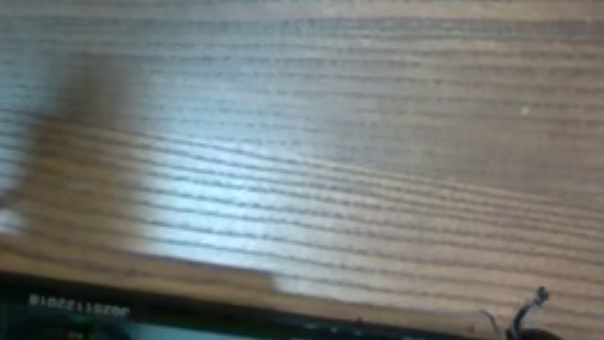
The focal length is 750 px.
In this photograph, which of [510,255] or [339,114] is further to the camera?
[510,255]

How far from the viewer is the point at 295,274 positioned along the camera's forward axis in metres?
0.37

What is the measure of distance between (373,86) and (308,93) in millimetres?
28

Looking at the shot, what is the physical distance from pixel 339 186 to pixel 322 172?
0.036 ft

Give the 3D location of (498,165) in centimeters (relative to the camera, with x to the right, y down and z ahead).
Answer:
(8.6, -0.3, 36.4)

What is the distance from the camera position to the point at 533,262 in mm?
396

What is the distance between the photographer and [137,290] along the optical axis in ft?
1.19

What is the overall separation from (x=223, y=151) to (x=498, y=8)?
0.421 ft

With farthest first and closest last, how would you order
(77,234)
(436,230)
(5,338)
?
(436,230) → (77,234) → (5,338)

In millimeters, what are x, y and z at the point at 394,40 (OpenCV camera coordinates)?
(37, -54, 323)

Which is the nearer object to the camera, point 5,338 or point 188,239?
point 5,338

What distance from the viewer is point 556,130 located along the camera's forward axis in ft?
1.18

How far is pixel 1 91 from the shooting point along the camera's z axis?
0.976 ft

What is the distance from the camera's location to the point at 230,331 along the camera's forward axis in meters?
0.35

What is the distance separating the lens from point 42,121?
0.31 m

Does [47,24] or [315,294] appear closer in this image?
[47,24]

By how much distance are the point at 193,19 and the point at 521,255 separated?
0.654 ft

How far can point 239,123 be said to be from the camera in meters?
0.33

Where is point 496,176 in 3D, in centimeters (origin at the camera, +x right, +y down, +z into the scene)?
(8.5, 0.2, 36.7)

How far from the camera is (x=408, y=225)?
37.2 cm

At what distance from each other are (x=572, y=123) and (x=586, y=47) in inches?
1.41

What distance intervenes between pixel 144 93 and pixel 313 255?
0.381 feet

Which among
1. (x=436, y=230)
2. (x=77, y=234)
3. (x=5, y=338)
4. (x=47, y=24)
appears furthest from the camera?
(x=436, y=230)
